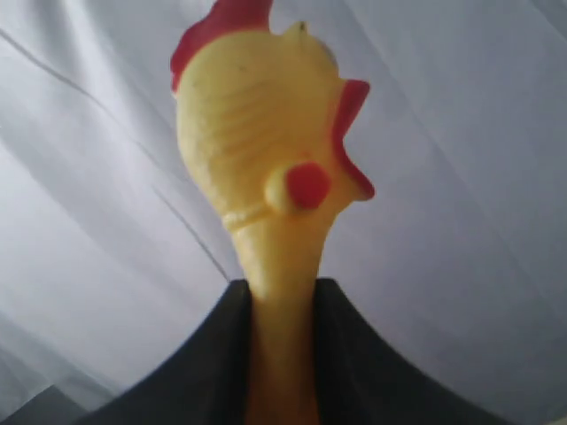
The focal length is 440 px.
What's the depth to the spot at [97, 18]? 59.7 centimeters
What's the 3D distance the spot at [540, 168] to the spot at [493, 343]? 29.1 centimeters
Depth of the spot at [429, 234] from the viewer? 64.4 centimeters
